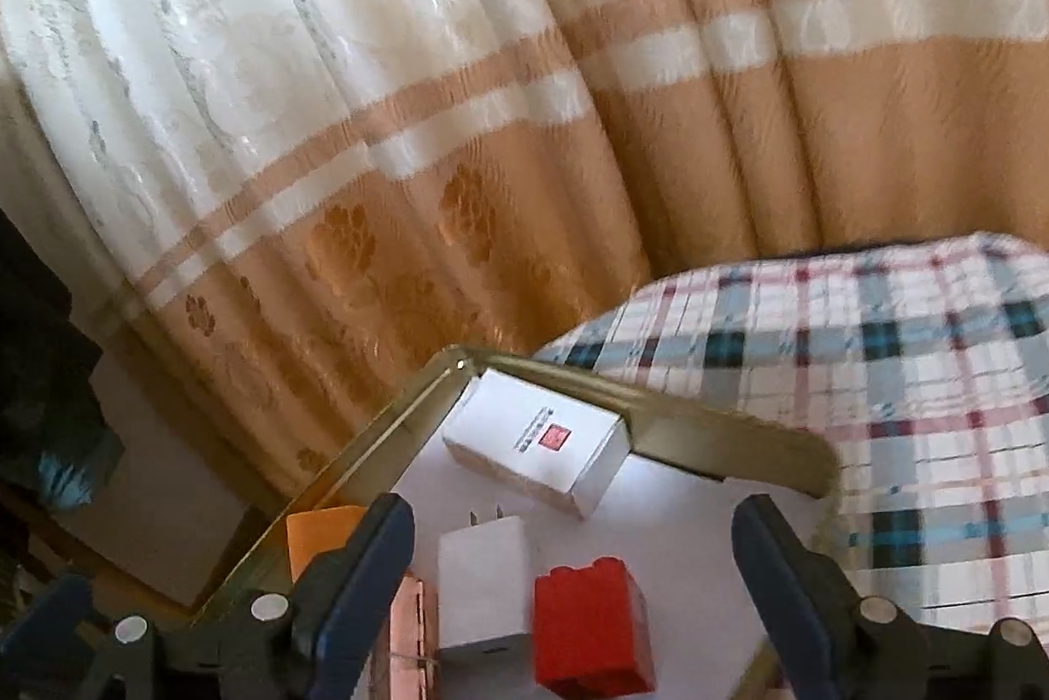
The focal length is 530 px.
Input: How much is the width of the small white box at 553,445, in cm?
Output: 4.4 cm.
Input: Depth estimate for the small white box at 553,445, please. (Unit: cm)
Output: 21.3 cm.
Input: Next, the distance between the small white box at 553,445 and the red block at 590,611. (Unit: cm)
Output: 7.8 cm.
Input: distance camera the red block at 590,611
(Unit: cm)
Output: 15.0 cm.
